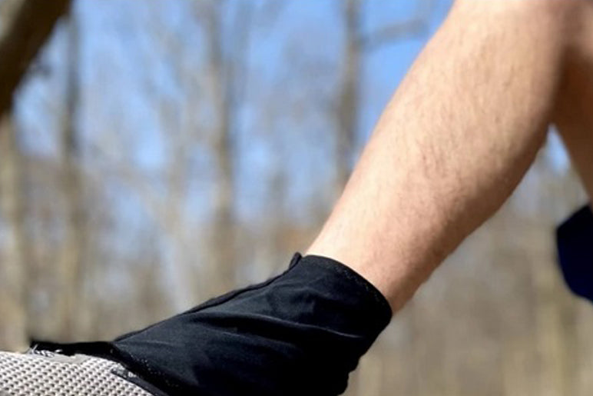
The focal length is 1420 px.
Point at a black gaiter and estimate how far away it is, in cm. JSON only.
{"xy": [266, 358], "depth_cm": 92.6}
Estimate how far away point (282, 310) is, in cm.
93.3
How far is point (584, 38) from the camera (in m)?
1.037
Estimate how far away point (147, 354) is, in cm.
91.5
